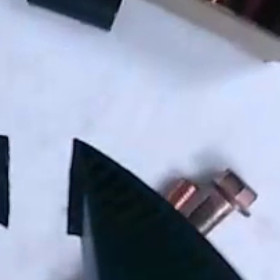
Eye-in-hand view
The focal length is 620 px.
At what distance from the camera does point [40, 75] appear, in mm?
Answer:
Roughly 236 mm.
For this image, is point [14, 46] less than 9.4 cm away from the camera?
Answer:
No.
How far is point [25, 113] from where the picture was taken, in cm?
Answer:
Roughly 23.8 cm.
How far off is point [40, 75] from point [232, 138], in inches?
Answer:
Roughly 3.0 in.
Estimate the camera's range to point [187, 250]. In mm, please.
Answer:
Roughly 105 mm.
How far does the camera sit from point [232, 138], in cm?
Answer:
Roughly 24.8 cm.
